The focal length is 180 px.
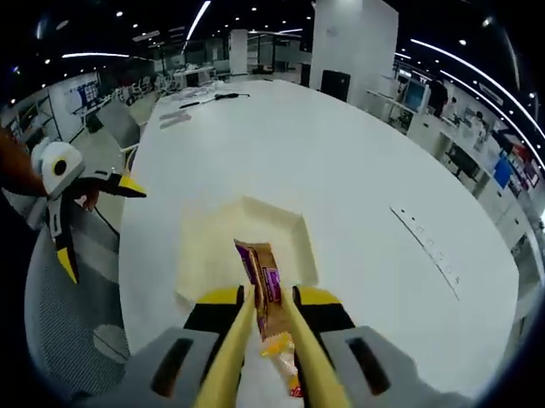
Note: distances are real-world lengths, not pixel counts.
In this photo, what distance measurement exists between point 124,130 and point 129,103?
5728 millimetres

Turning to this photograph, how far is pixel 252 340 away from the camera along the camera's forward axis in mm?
191

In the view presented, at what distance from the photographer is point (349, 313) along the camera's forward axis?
0.217 metres

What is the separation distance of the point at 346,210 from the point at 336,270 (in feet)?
0.451

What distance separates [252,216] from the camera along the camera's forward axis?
12.80 inches

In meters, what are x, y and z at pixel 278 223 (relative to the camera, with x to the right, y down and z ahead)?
(0.010, 0.033, 0.313)

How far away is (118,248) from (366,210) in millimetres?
537

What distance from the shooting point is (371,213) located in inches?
13.91

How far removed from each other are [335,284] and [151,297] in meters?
0.290

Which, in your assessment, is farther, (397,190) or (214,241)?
(397,190)

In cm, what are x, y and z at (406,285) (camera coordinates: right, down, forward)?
(23.8, 14.4, 23.8)

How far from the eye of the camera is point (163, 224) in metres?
0.311

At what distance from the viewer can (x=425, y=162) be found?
1.837 ft

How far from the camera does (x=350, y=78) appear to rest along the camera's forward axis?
204.5cm

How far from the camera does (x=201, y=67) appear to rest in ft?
13.638

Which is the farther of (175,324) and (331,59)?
(331,59)

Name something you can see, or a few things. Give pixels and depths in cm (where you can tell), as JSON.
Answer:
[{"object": "container", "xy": [213, 256], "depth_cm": 27.1}, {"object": "mesh chair", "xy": [70, 316]}]

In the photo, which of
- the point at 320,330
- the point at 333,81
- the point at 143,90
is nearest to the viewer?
the point at 320,330
